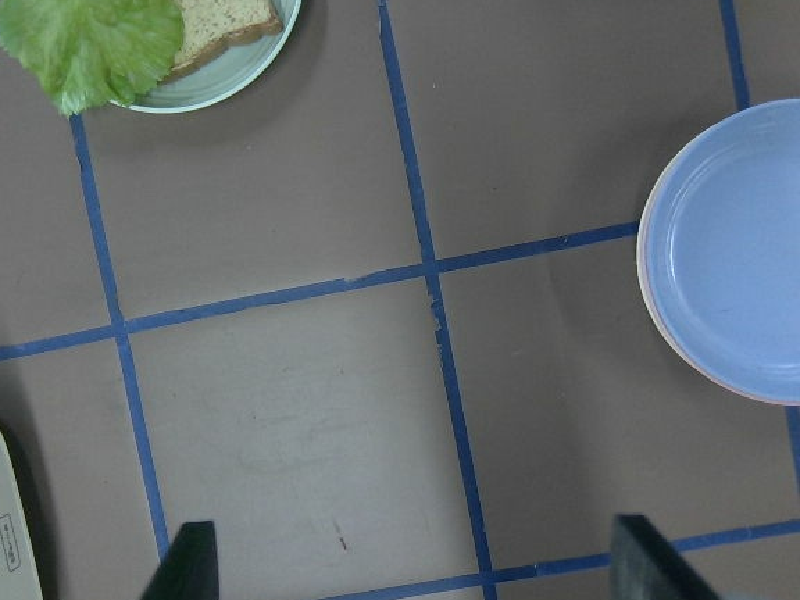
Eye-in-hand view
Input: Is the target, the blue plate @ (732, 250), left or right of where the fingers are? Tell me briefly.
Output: From what I can see, right.
